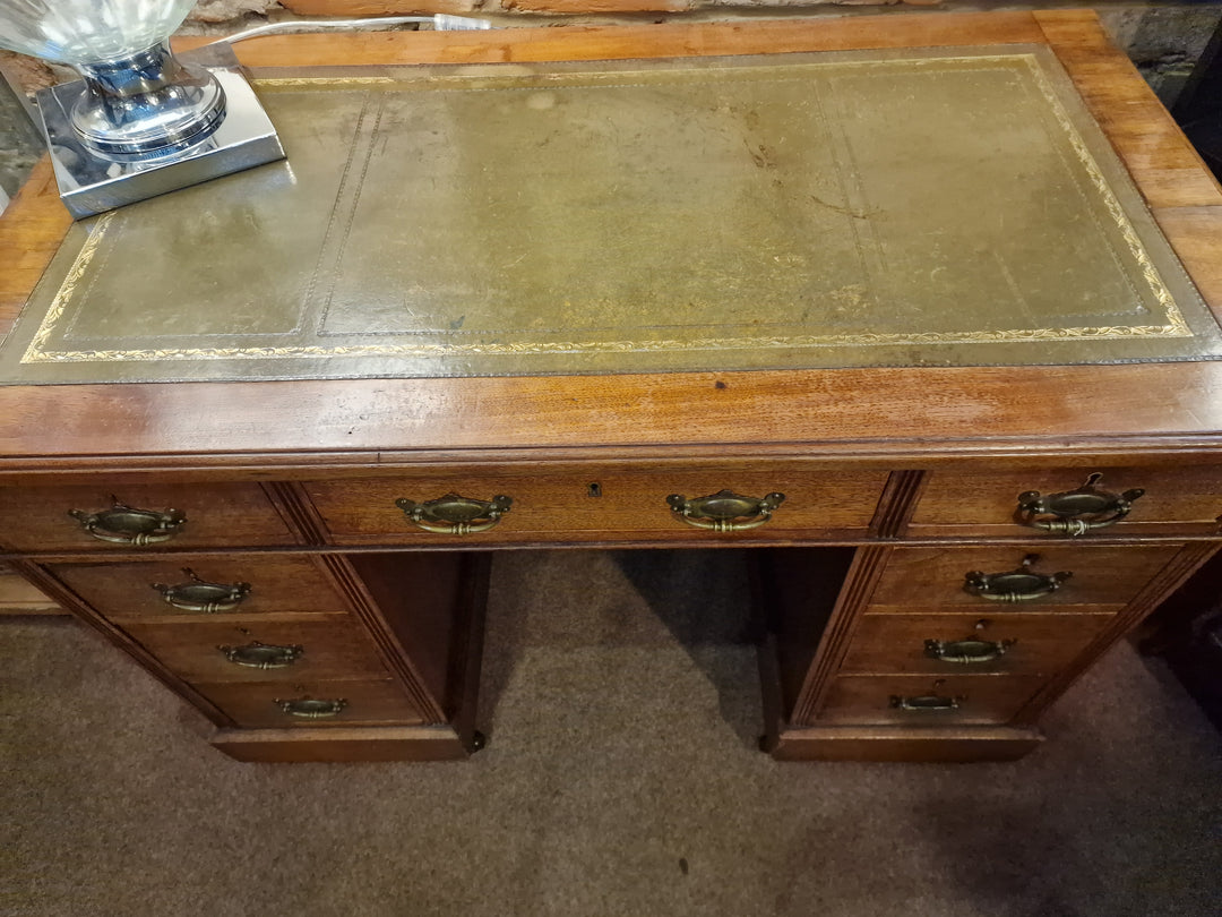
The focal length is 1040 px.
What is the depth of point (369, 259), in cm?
90.5
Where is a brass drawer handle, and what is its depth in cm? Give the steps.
Position in the image: (1075, 507)
Endpoints: (1014, 515), (1144, 491)
Size in pixels = sqrt((1144 - 1014)^2 + (515 - 491)^2) = 132 px
Real size: about 10.8 cm
Depth = focal length * real size / size in pixels = 1040 * 10.8 / 132 = 85.1 cm
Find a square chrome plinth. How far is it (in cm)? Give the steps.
Position in the image: (163, 172)
Endpoints: (56, 170), (270, 119)
Size in pixels = sqrt((270 - 56)^2 + (170 - 119)^2) = 220 px
Real size: about 20.5 cm
Depth = focal length * real size / size in pixels = 1040 * 20.5 / 220 = 96.9 cm
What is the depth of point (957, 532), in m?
0.900
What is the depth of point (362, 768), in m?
1.382
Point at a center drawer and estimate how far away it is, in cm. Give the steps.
Position in the image: (596, 506)
Endpoints: (318, 506), (880, 491)
Size in pixels = sqrt((880 - 318)^2 + (506 - 491)^2) = 562 px
Real size: about 47.3 cm
Depth = focal length * real size / size in pixels = 1040 * 47.3 / 562 = 87.5 cm
